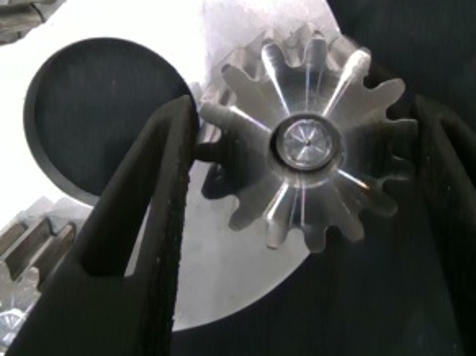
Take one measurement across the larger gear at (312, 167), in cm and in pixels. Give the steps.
Actual span ≈ 4.8 cm
Edges: (301, 30), (319, 250)
Span in the image = sqrt((319 - 301)^2 + (250 - 30)^2) = 221 px
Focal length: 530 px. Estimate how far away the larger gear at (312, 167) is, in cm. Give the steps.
Distance = focal length * actual span / span in the image = 530 * 4.8 / 221 = 11.5 cm
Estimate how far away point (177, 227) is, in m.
0.098
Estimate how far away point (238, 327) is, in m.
0.174
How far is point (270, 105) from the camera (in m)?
0.108
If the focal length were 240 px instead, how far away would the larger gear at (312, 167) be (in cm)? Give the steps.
Distance = focal length * actual span / span in the image = 240 * 4.8 / 221 = 5.2 cm
